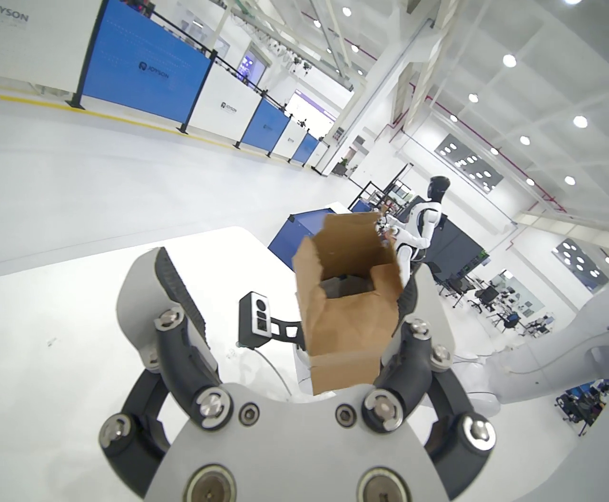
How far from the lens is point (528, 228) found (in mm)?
5324

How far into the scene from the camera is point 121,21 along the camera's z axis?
72.52 inches

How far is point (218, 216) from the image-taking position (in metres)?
2.15

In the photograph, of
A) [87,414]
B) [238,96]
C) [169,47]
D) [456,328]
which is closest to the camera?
[87,414]

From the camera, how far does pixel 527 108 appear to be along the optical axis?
3773mm

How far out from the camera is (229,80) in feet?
10.59

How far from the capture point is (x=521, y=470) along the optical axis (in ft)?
6.61

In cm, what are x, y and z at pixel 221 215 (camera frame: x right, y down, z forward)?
(-73.2, -40.6, 220.3)

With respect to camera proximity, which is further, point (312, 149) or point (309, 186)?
point (312, 149)

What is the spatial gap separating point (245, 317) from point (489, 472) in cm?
293.7

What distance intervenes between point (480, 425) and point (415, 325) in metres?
0.03

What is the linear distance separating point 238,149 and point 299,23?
3.93m

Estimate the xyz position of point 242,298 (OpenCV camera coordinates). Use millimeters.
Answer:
(-74, 58, 314)

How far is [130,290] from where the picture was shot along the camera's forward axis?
0.08 meters

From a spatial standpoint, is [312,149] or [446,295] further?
[312,149]

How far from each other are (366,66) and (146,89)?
5.57 meters

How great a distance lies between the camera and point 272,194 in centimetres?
359.0

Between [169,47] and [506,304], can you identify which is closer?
[169,47]

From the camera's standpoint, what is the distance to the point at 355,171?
6.61 metres

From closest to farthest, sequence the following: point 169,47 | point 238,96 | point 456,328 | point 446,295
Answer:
point 169,47 < point 238,96 < point 456,328 < point 446,295

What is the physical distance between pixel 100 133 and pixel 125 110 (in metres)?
0.89

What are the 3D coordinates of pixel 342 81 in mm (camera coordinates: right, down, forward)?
(1116, -4245, 5322)

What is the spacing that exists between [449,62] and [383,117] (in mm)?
1913
